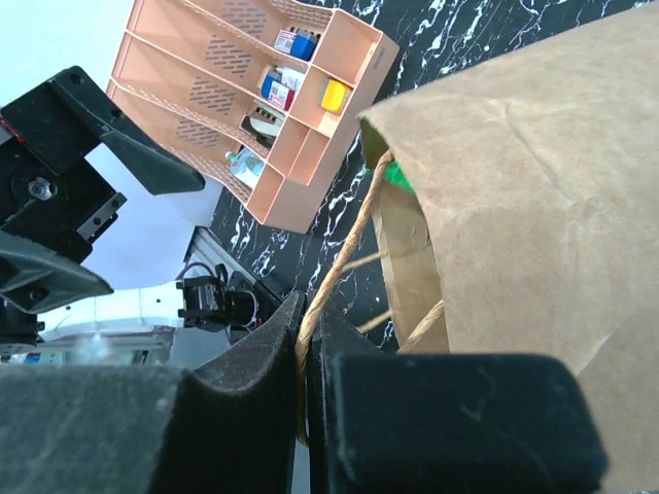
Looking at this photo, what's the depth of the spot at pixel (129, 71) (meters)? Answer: 0.685
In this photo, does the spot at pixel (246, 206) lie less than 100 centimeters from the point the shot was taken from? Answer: Yep
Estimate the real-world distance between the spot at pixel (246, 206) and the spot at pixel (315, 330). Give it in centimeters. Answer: 57.6
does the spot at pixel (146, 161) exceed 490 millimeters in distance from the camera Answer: Nope
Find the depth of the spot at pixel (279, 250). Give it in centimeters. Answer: 72.6
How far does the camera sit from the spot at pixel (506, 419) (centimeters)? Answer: 3.1
